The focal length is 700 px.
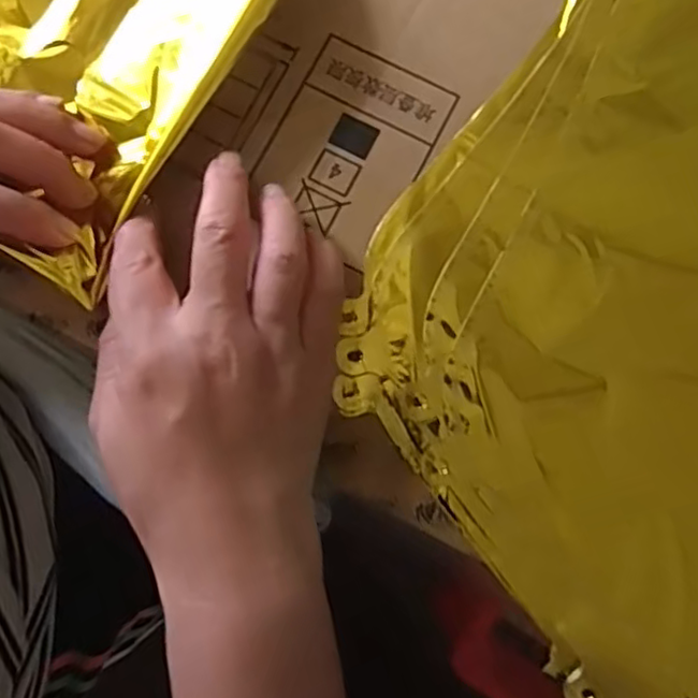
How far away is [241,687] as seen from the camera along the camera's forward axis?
0.855ft

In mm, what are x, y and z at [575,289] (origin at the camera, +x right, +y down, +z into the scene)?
(94, -27, 288)

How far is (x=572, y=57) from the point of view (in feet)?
0.950

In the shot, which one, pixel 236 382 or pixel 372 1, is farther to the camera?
pixel 372 1

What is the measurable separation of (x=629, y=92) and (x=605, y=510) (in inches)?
6.86

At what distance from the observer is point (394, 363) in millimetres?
287

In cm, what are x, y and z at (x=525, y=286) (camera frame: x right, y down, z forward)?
(7.3, -2.8, 28.7)

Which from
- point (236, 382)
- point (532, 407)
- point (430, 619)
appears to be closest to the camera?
point (236, 382)

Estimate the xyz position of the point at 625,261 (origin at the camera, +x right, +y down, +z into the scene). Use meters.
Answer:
(0.116, -0.038, 0.288)

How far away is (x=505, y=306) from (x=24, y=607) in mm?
327

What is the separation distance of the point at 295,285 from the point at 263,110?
9.7 cm

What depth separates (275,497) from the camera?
0.810ft

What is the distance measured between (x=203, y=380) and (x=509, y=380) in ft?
0.401

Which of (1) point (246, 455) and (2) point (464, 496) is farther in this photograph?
(2) point (464, 496)

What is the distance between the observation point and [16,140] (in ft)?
0.851

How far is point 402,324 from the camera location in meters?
0.288

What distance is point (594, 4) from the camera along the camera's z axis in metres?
0.291

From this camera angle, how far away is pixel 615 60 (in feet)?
0.946

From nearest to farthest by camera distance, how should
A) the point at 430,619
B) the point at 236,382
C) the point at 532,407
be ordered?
the point at 236,382 < the point at 532,407 < the point at 430,619

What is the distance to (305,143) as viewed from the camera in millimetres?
296

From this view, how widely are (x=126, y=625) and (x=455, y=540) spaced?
0.285 m

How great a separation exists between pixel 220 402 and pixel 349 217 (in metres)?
0.100
